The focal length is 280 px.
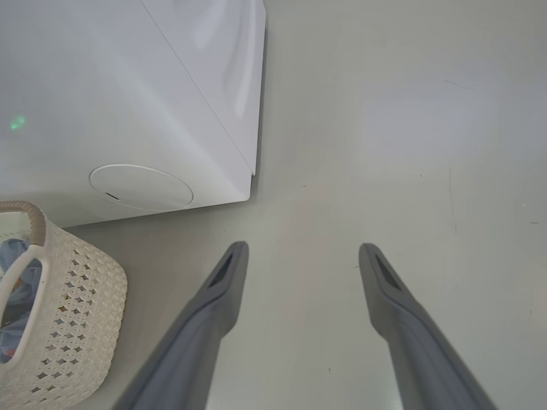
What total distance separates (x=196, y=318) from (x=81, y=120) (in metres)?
0.226

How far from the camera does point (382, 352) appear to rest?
0.248 m

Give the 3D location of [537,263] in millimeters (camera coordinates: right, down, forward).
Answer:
(244, 55, 234)

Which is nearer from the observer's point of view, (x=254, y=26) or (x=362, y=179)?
(x=362, y=179)

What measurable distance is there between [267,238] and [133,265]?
19.3 cm

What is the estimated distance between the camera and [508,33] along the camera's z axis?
35.3cm

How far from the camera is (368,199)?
317 mm

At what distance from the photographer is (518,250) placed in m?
0.244

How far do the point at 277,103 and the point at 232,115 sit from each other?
13.8cm

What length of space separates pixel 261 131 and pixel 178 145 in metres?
0.192

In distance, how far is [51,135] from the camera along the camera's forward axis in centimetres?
24.3

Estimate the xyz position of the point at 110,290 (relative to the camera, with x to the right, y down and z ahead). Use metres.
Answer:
(-0.189, 0.099, 0.337)

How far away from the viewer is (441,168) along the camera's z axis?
0.304 m

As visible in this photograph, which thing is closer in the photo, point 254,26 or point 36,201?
point 36,201

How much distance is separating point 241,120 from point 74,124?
17.4cm

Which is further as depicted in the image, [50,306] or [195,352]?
[50,306]

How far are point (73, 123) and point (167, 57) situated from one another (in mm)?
92

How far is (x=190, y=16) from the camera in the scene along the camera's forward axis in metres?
0.257

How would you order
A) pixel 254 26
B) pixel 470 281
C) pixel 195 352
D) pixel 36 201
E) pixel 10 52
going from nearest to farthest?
pixel 195 352, pixel 10 52, pixel 470 281, pixel 36 201, pixel 254 26

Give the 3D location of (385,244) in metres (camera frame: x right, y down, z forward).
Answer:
(0.119, 0.042, 0.289)

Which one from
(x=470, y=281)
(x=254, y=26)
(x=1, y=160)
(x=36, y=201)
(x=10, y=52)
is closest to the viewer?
(x=10, y=52)

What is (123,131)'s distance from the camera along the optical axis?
238mm

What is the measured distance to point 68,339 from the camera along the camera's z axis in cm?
27.8
